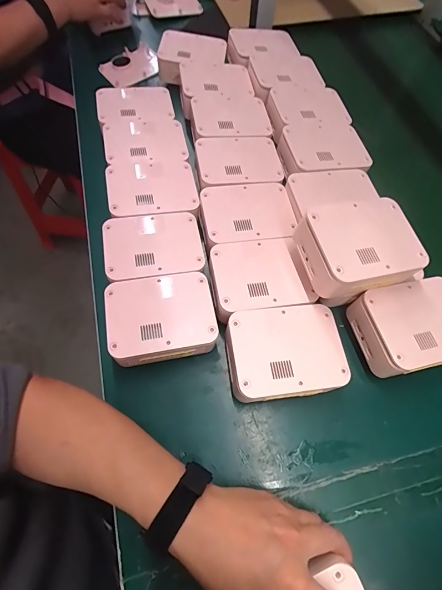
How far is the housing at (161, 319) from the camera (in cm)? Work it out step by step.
Edges: (105, 326), (214, 308)
Real size ≈ 14.0 cm
Apparent size = √((214 − 105)² + (326 − 308)²) = 110 px
Focal length ≈ 320 px
Distance = focal length × real size / apparent size = 320 × 14.0 / 110 = 40.7 cm
